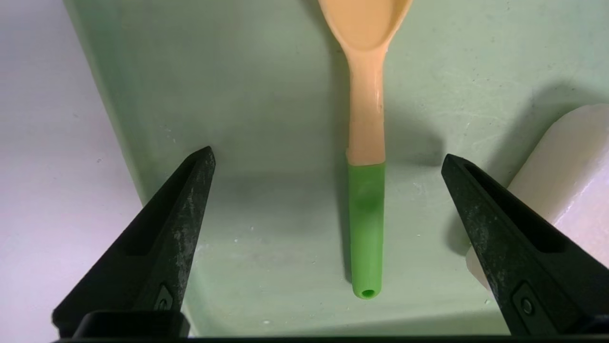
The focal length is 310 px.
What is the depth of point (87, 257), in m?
0.136
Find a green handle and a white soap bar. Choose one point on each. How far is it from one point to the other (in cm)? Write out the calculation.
Green handle: pixel (366, 190), depth ≈ 11.2 cm
White soap bar: pixel (561, 157), depth ≈ 10.9 cm
Difference in the image plane ≈ 7.1 cm
Depth difference = 11.2 - 10.9 = 0.3 cm
Straight-line distance = √(difference in the image plane² + depth difference²) = √(7.1² + 0.3²) = 7.1 cm
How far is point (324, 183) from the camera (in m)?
0.119
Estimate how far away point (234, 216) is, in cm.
12.5
